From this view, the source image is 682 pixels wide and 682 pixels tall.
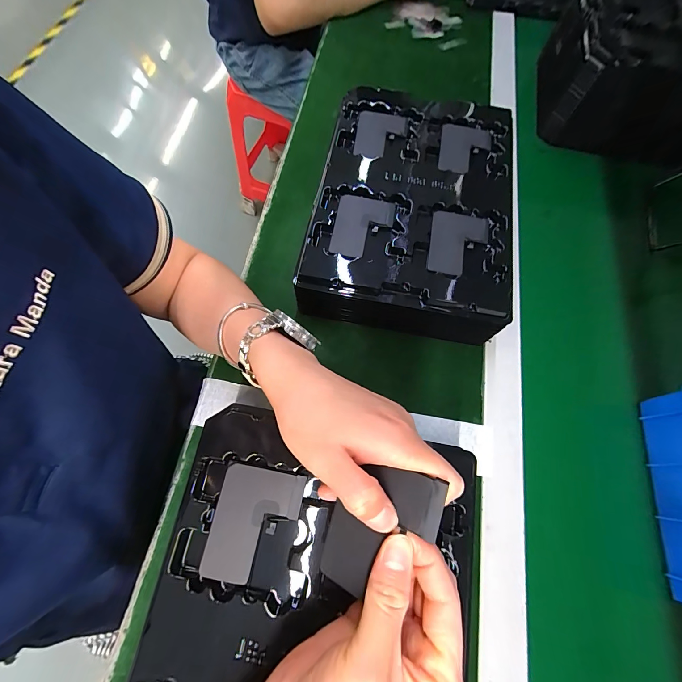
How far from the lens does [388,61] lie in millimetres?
598

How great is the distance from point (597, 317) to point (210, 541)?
2.049 feet

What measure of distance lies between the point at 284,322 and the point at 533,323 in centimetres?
52.6

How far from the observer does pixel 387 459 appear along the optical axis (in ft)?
0.594

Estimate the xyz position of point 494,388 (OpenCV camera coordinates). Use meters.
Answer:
(0.167, 0.051, 0.358)

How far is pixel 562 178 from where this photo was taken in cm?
50.0

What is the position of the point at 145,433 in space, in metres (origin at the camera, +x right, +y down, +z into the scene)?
(-0.168, 0.080, 0.284)

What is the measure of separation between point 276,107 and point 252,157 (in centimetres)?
64.3

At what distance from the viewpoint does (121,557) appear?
0.248 m

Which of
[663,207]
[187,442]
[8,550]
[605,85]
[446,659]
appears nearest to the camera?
[446,659]

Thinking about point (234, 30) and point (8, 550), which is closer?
point (8, 550)

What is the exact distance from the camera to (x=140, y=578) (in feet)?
0.949

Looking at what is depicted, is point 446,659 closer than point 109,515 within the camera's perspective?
Yes

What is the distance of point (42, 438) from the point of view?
0.196 m

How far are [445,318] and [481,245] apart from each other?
8.9 cm

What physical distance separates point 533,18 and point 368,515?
0.932m

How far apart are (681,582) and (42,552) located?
49.1 cm

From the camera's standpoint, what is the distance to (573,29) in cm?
46.5

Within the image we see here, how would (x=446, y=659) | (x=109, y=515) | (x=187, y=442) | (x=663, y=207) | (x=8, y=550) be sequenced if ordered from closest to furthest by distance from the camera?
(x=446, y=659) < (x=8, y=550) < (x=109, y=515) < (x=187, y=442) < (x=663, y=207)

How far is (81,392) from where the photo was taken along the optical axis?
0.705 ft

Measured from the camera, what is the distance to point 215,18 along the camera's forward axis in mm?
759

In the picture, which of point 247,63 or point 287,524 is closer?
point 287,524

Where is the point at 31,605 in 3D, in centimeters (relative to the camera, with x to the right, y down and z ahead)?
(-17.7, 15.2, 18.9)
